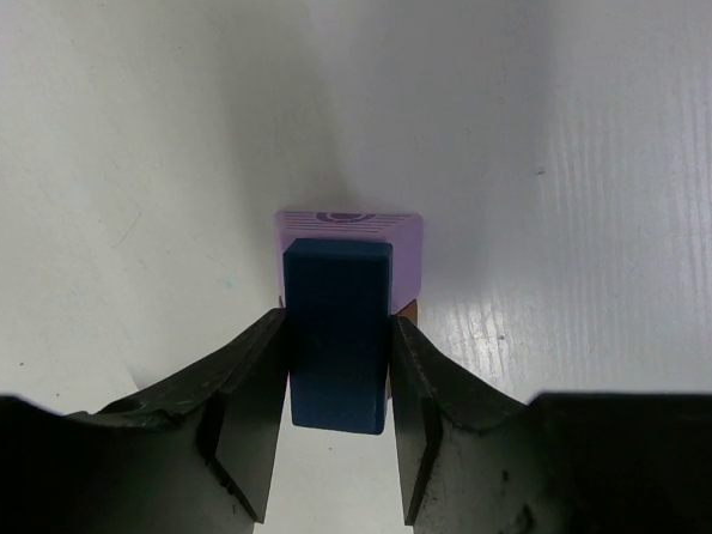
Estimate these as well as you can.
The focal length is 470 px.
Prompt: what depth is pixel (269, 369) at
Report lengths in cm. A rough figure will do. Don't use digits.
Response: twelve centimetres

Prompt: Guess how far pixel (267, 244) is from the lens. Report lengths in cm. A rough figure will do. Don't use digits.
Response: seventeen centimetres

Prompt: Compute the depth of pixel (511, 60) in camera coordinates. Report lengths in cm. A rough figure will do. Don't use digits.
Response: fourteen centimetres

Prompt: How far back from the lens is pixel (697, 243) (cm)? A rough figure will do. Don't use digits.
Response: fifteen centimetres

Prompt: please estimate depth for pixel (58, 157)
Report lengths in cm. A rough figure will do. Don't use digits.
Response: eighteen centimetres

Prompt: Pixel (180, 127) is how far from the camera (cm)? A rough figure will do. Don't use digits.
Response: sixteen centimetres

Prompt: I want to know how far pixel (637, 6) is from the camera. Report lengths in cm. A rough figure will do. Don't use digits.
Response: thirteen centimetres

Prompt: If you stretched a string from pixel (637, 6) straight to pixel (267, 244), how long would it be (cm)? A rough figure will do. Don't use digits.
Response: fourteen centimetres

